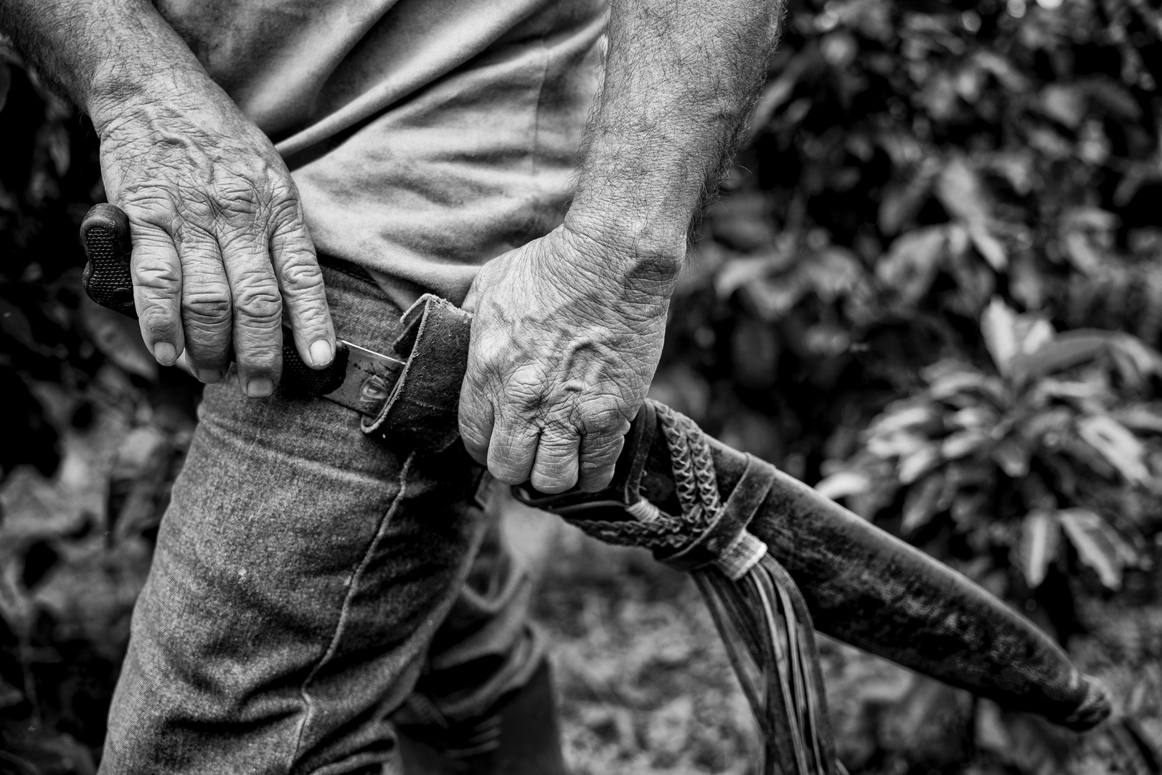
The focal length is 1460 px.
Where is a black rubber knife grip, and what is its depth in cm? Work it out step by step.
Pixel: (120, 296)
Opposite edges: (80, 240), (333, 388)
Size in the image = sqrt((333 - 80)^2 + (388 - 240)^2) = 293 px
Real size: about 14.8 cm
Distance from the camera = focal length * real size / size in the image = 1460 * 14.8 / 293 = 73.7 cm
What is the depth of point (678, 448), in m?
0.827
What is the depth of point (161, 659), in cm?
77.3
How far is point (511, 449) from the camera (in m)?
0.755
